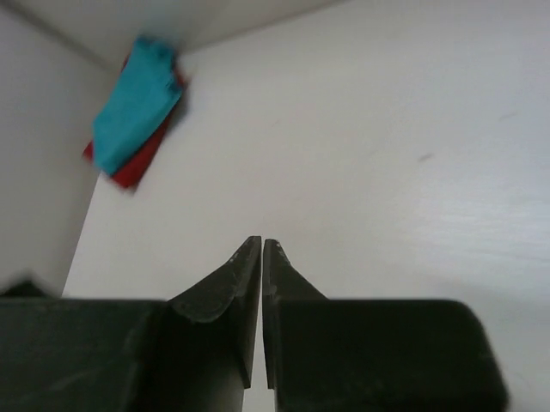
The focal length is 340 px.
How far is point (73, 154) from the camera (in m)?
0.728
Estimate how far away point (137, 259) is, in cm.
58.5
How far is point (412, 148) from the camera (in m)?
0.336
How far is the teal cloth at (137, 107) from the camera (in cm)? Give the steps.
Actual size ≈ 26.2 cm
Opposite edges: (104, 172), (169, 46)
Size in the image = √((169 - 104)² + (172 - 46)²) = 142 px
Distance = focal length × actual size / size in the image = 340 × 26.2 / 142 = 62.7 cm
